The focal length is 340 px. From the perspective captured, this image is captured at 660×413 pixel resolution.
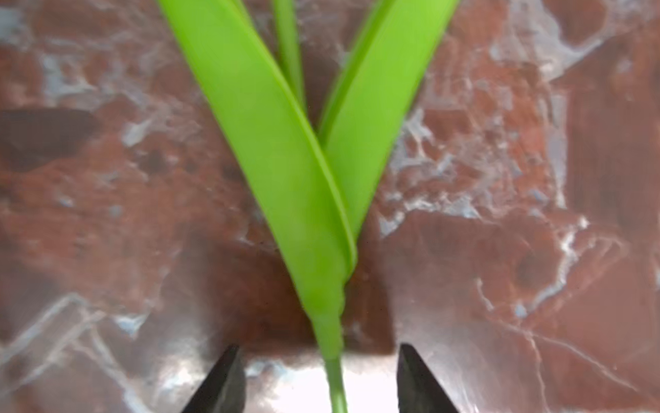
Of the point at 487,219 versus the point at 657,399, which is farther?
the point at 657,399

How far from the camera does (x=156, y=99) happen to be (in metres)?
0.084

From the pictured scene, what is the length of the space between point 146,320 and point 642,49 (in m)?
0.155

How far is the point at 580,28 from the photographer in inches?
3.65

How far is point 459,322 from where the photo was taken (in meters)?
0.107

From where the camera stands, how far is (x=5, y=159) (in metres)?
0.083

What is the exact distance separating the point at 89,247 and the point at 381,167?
0.260ft

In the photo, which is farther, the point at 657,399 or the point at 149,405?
the point at 657,399

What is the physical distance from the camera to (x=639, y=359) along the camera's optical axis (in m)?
0.118

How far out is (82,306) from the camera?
0.306ft

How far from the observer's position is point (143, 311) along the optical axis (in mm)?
95

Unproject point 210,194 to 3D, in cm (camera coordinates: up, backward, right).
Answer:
(0.3, -9.1, -3.2)

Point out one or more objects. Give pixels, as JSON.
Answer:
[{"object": "leaves", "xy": [256, 102]}]

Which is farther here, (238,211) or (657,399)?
(657,399)

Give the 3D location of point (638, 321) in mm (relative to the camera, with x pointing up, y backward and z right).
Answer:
(-33, -115, 96)

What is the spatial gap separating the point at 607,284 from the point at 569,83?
0.193 feet

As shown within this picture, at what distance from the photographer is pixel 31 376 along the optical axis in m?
0.096

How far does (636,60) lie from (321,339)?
11.5cm
